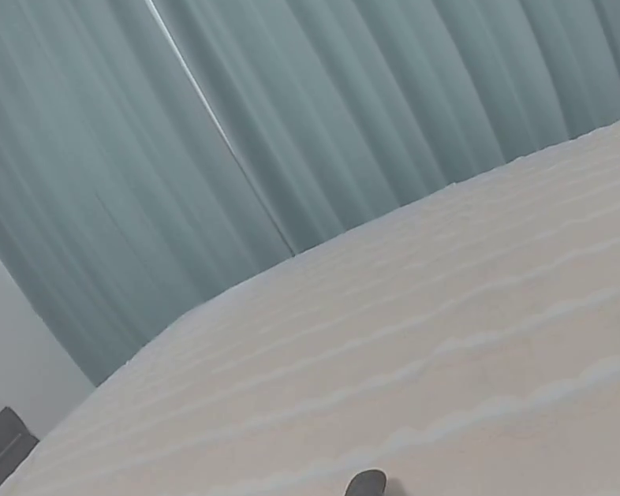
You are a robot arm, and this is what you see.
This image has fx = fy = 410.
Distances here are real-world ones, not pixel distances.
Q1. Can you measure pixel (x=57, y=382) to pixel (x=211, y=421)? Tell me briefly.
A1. ~230.5 cm

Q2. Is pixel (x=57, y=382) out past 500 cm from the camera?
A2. no

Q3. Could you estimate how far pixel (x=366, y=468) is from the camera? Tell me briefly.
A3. About 18.8 cm.

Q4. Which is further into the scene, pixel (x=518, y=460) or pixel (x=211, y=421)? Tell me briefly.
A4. The farther one is pixel (x=211, y=421).

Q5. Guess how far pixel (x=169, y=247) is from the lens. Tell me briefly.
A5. Close to 172.5 cm.

